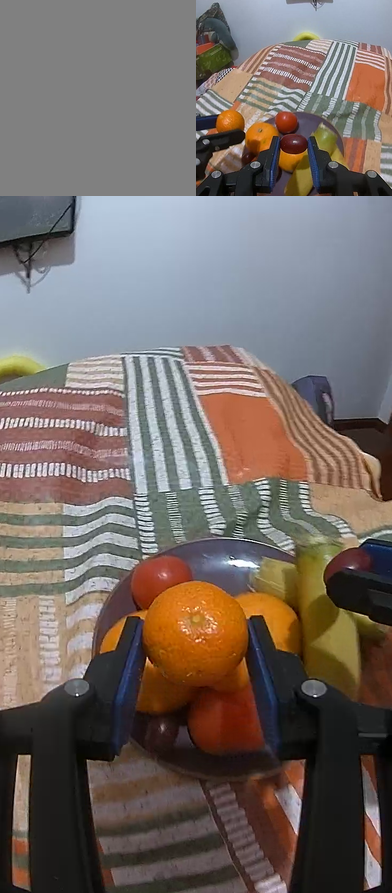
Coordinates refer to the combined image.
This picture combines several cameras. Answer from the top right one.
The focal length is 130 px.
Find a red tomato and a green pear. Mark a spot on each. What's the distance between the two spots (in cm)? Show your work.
Red tomato: pixel (286, 122), depth ≈ 25.4 cm
Green pear: pixel (325, 138), depth ≈ 16.2 cm
Gap in the image plane ≈ 5.7 cm
Depth gap = 25.4 - 16.2 = 9.2 cm
Distance = √(gap in the image plane² + depth gap²) = √(5.7² + 9.2²) = 10.8 cm
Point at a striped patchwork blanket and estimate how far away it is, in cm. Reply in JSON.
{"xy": [337, 79], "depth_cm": 36.1}
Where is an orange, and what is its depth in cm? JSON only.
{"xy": [230, 121], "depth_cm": 13.7}
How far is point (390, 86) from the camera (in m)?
0.323
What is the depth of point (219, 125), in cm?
13.7
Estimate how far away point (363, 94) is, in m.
0.309
